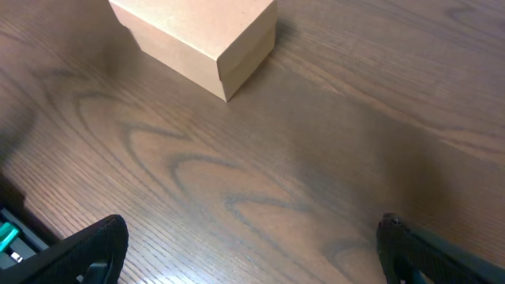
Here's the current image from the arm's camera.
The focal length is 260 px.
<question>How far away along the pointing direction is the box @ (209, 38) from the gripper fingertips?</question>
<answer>Roughly 26.8 cm ahead of the tips.</answer>
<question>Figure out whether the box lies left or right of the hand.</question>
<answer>I'm going with left.</answer>
